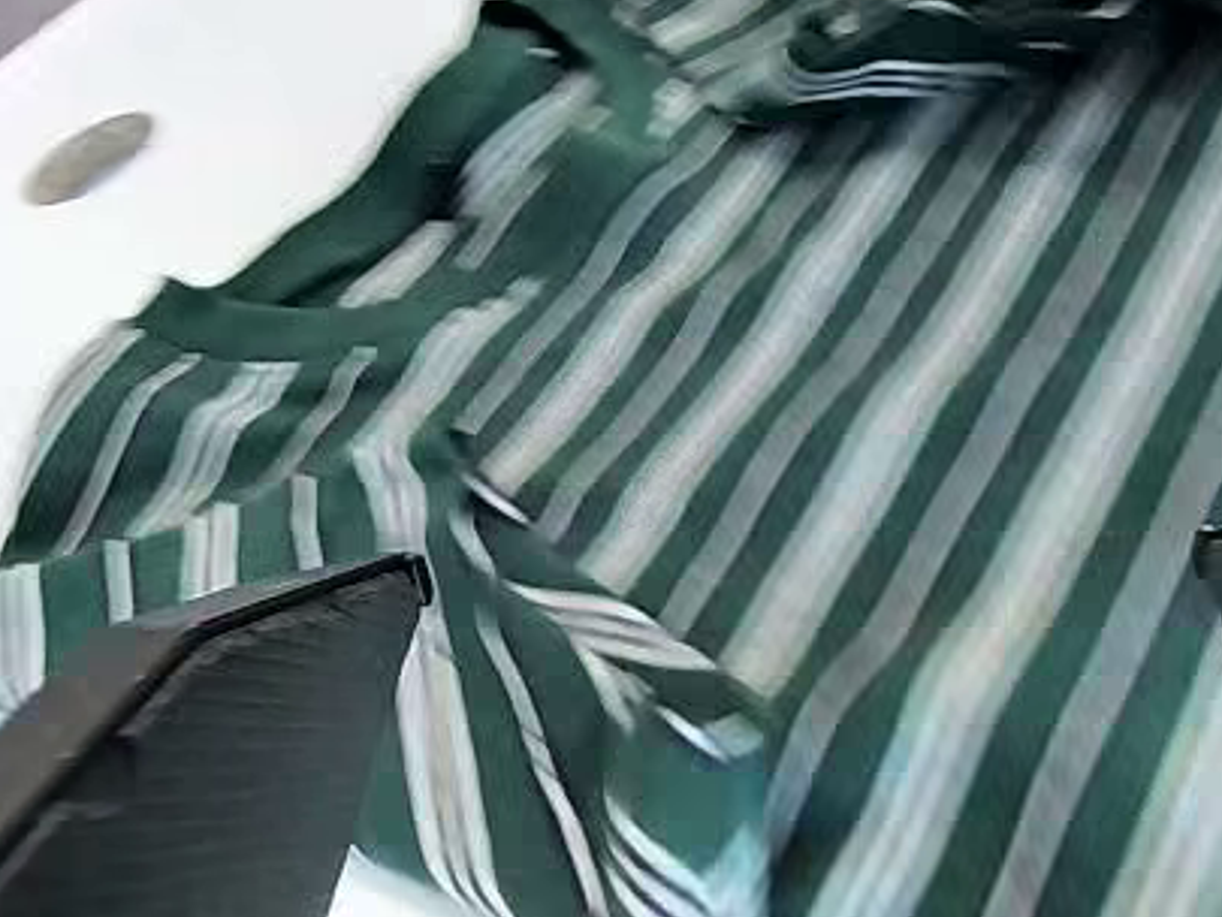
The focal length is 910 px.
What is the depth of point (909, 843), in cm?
16.2
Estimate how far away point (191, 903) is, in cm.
6.5
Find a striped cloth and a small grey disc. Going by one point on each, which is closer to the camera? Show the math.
Striped cloth: pixel (813, 315), depth ≈ 24.6 cm
Small grey disc: pixel (101, 149), depth ≈ 37.3 cm
Depths: 24.6 < 37.3
Answer: striped cloth
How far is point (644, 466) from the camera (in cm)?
22.7
